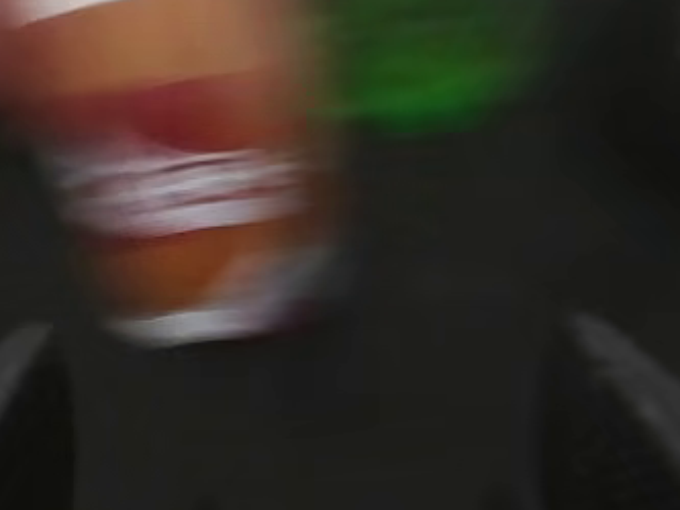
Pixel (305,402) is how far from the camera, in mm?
Around 295 millimeters

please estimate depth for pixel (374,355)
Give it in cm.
Around 30.4 centimeters

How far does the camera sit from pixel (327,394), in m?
Around 0.296 meters

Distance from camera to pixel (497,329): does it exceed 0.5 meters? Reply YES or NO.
NO

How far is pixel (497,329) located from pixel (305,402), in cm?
Around 6.2 centimeters

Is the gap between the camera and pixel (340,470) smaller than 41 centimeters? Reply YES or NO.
YES

